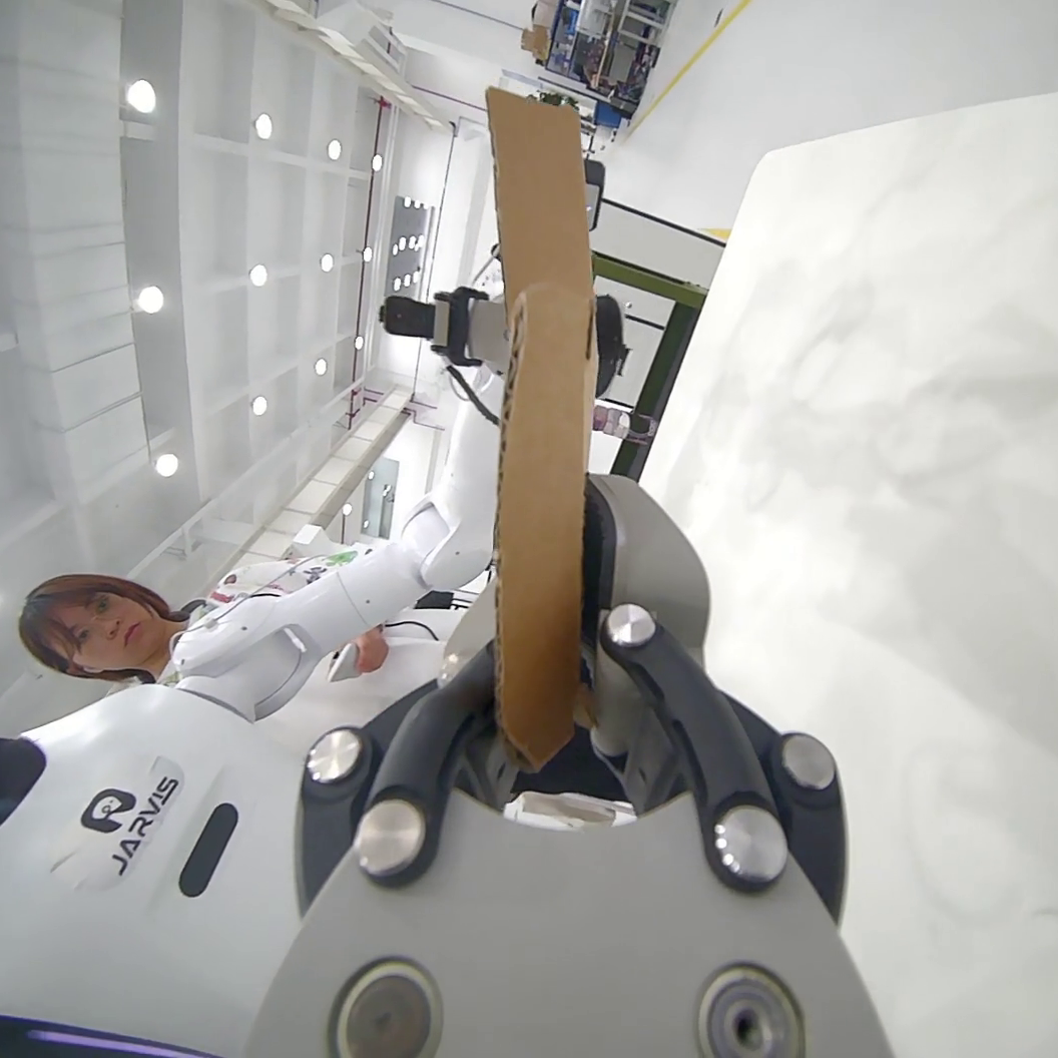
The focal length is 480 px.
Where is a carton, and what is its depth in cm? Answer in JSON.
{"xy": [539, 452], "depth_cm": 8.3}
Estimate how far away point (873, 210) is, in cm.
34.8
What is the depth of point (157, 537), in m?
4.874
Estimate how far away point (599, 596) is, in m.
0.096
